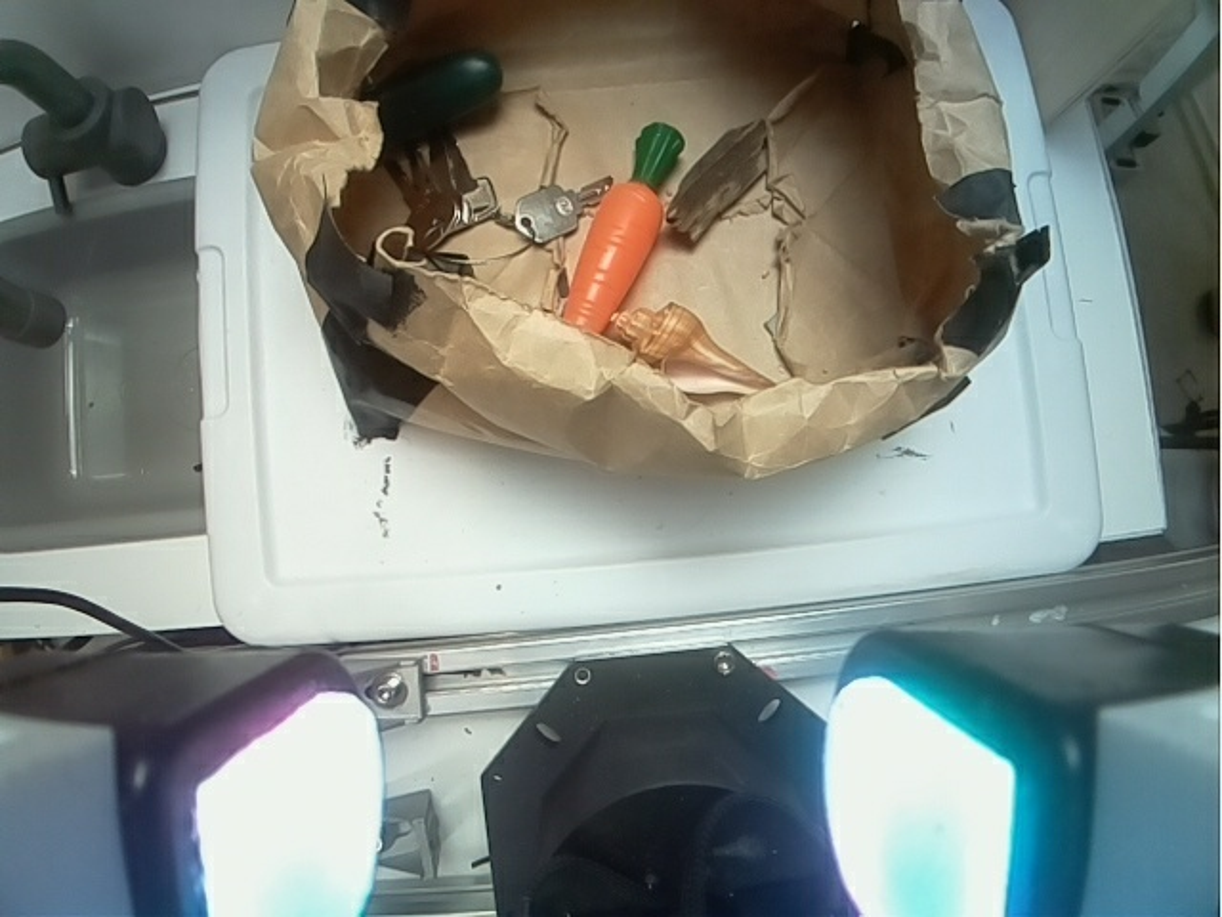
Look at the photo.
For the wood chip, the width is 23 mm.
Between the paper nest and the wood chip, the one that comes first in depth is the paper nest.
